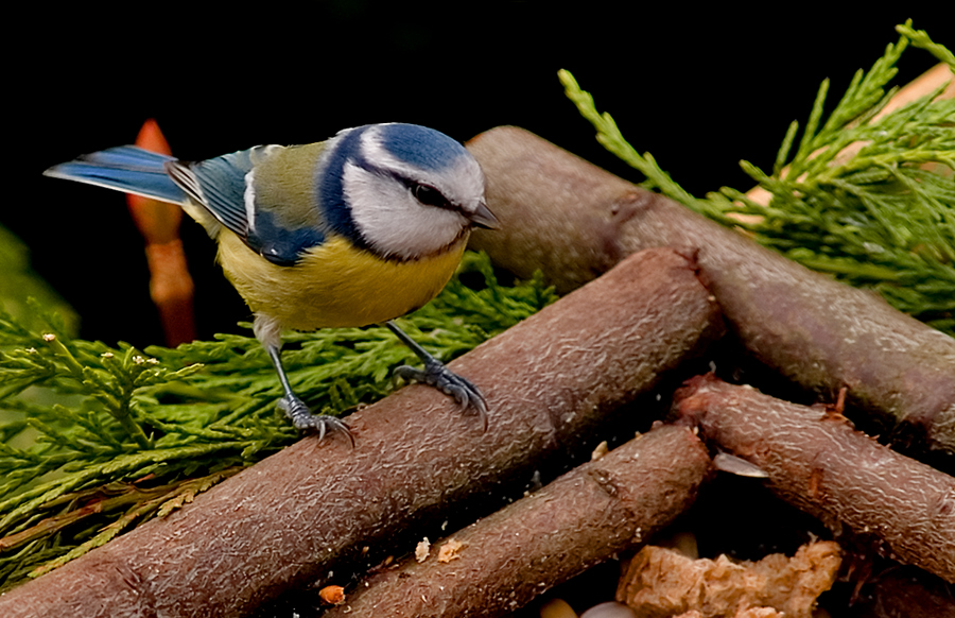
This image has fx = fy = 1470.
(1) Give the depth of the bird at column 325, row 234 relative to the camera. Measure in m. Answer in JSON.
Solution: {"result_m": 0.310}
